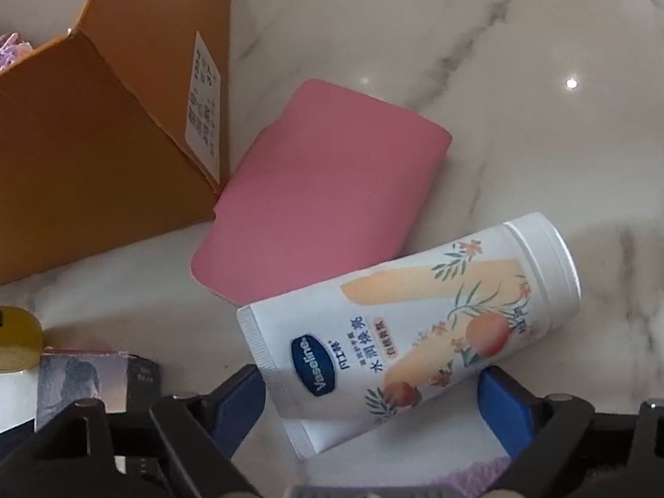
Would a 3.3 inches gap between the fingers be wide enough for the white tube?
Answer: yep
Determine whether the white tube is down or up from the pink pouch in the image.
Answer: down
